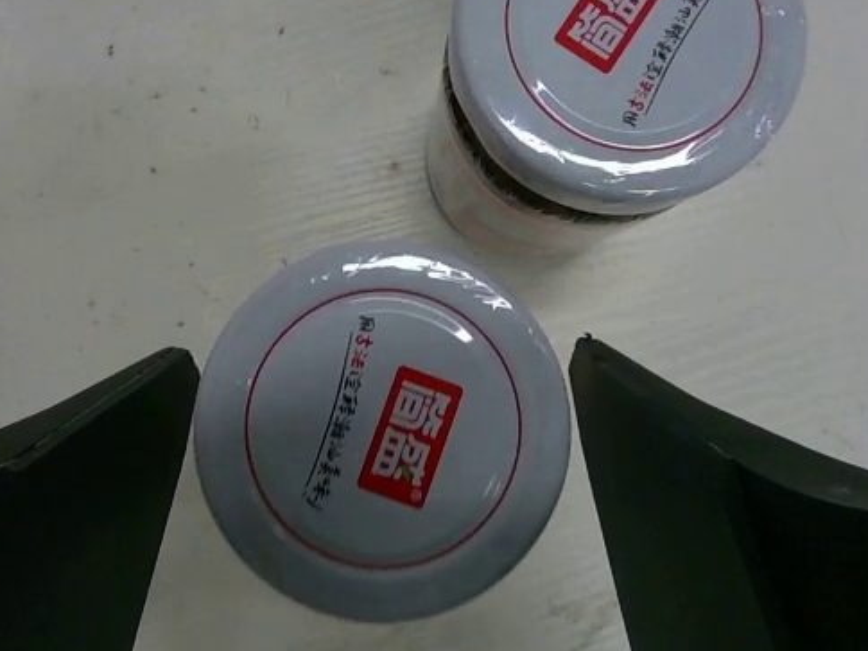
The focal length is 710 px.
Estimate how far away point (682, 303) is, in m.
0.210
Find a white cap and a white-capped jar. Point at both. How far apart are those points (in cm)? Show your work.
White cap: pixel (384, 407), depth ≈ 11.3 cm
White-capped jar: pixel (626, 47), depth ≈ 11.9 cm
Difference across the image ≈ 7.3 cm
Depth difference = 11.9 − 11.3 = 0.6 cm
Straight-line distance = √(difference across the image² + depth difference²) = √(7.3² + 0.6²) = 7.3 cm
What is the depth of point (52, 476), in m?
0.092
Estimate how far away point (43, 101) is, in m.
0.213
